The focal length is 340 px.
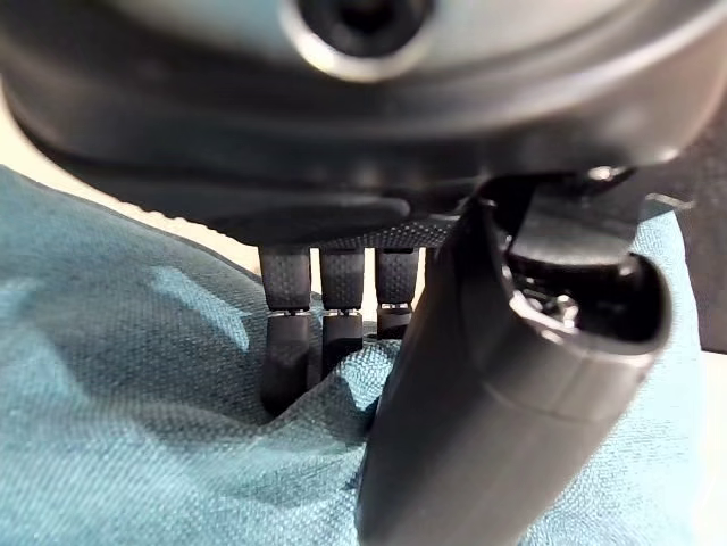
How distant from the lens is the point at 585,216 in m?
0.063

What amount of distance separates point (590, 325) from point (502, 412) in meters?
0.024

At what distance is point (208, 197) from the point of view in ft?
0.213

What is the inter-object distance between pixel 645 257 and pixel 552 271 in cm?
1.8

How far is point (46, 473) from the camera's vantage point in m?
0.094

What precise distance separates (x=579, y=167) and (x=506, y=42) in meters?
0.024

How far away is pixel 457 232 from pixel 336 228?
0.092ft

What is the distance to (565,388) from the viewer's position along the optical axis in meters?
0.055

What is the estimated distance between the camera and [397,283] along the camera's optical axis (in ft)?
0.442

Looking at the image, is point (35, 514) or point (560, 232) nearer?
point (560, 232)

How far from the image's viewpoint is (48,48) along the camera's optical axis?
4.7 centimetres

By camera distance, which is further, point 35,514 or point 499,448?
point 35,514

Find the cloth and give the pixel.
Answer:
(135, 432)

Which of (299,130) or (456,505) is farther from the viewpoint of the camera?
(456,505)

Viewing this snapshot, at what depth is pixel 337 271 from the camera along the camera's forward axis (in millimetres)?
124

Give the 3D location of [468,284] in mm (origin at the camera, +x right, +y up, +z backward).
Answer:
(16, 0, -63)

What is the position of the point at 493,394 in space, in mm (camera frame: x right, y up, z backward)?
(20, -19, -60)

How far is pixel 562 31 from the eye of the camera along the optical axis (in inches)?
1.73
